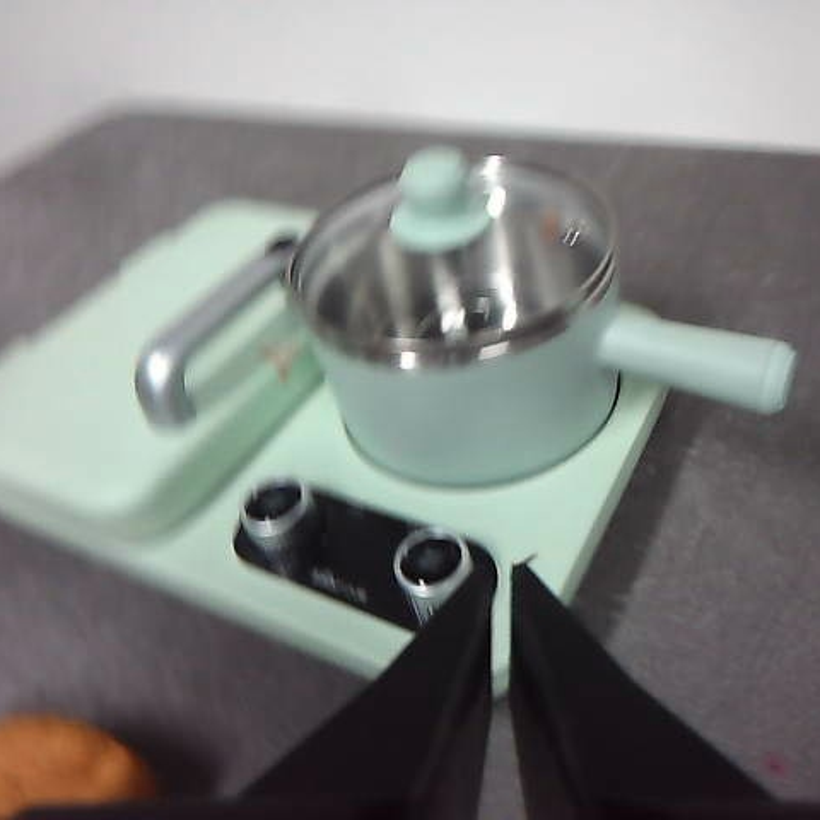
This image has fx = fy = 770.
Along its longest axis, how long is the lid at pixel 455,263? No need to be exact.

I'd guess 15 cm.

